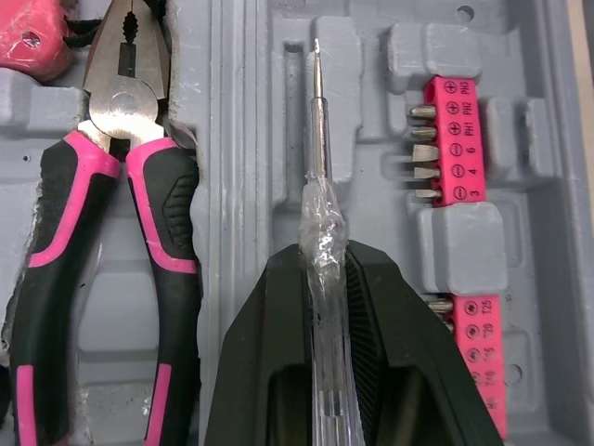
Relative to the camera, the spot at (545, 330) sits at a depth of 5.1 in.
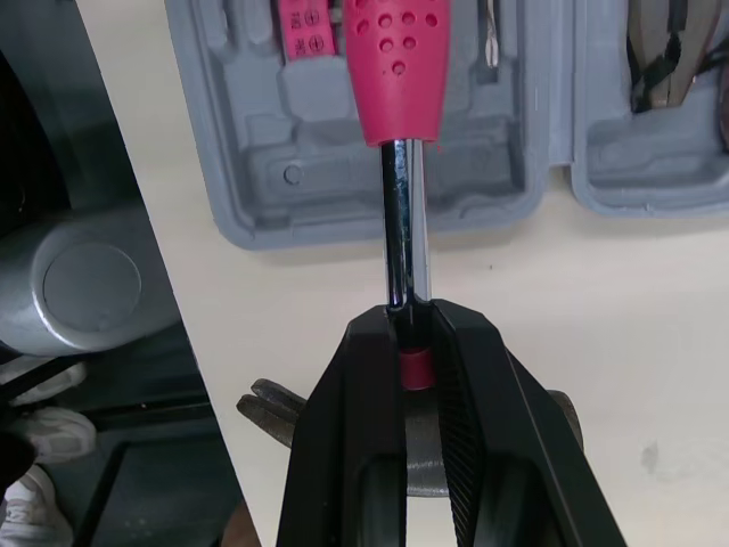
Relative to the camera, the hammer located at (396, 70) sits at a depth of 3.5 in.
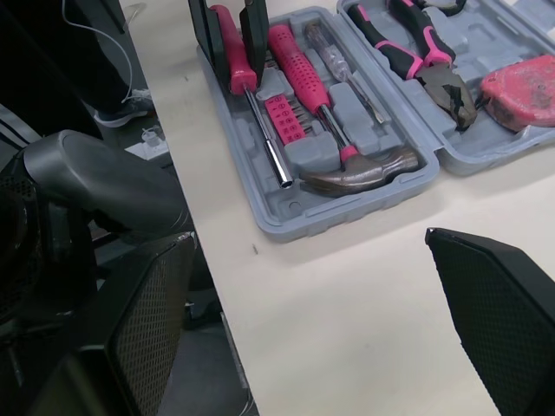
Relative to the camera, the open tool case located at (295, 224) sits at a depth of 7.9 in.
